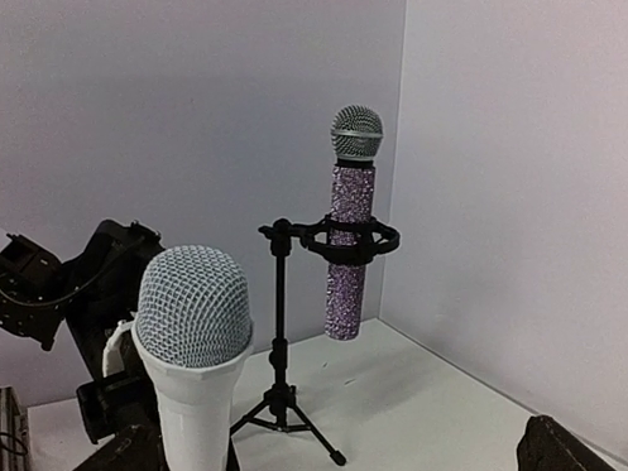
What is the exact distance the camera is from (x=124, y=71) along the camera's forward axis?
20.97 inches

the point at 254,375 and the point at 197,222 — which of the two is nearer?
the point at 197,222

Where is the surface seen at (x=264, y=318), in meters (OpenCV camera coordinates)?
(-0.090, 0.152, 0.781)

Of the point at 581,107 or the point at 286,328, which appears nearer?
the point at 581,107

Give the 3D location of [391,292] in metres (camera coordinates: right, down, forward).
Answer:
(0.164, 0.122, 0.914)

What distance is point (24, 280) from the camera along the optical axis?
0.304 metres

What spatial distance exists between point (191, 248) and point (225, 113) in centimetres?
51.8

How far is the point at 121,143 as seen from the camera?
0.561 meters

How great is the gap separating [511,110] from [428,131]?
0.180m

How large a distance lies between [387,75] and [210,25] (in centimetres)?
35.6

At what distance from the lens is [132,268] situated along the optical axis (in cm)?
33.1

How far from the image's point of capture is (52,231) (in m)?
0.536

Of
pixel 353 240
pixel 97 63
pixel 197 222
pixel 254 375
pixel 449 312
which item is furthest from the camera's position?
pixel 449 312

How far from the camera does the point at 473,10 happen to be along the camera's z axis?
2.083ft

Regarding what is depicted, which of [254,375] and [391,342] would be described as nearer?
[254,375]

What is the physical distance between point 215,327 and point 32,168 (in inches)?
19.93

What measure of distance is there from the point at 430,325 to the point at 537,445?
774 mm

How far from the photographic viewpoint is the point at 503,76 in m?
0.613

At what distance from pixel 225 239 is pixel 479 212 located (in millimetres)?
424

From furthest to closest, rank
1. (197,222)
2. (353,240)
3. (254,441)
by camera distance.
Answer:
(197,222)
(254,441)
(353,240)

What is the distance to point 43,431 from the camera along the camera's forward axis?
514 millimetres

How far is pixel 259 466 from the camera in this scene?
1.681 ft

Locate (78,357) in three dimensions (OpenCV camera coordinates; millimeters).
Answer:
(-375, 193, 606)
